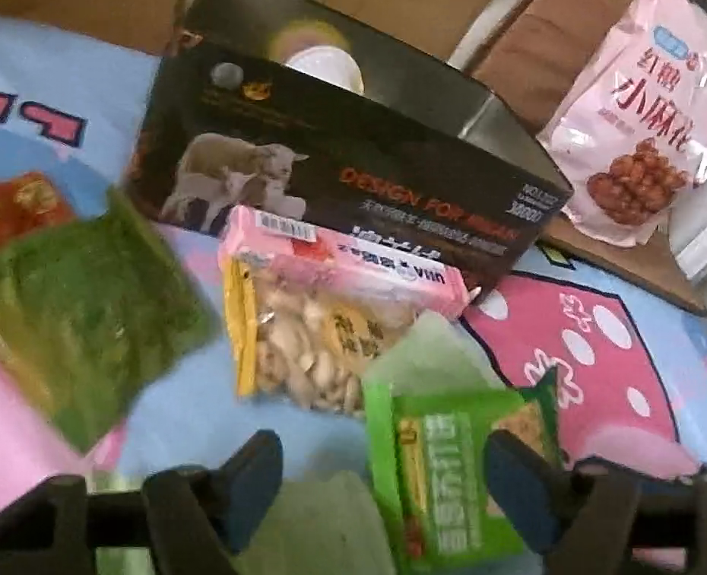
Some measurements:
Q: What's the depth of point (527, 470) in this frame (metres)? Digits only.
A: 0.107
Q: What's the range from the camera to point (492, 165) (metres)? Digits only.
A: 0.232
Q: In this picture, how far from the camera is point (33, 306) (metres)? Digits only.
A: 0.154
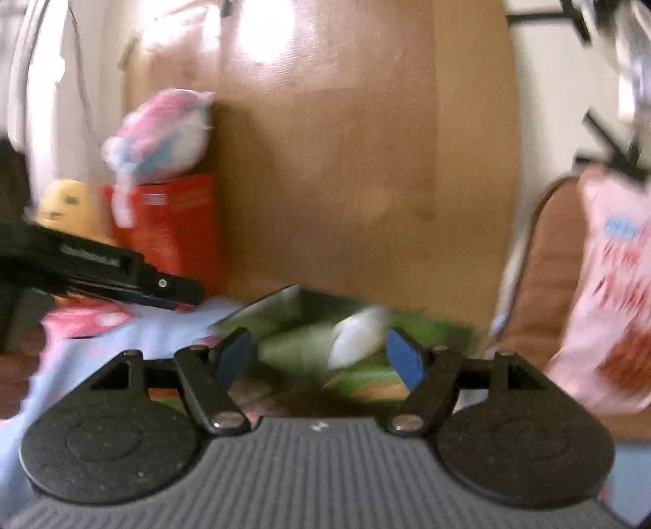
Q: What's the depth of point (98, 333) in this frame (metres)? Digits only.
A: 0.332
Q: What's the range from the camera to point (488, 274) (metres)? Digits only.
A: 0.315
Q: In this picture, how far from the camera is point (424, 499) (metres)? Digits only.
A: 0.035
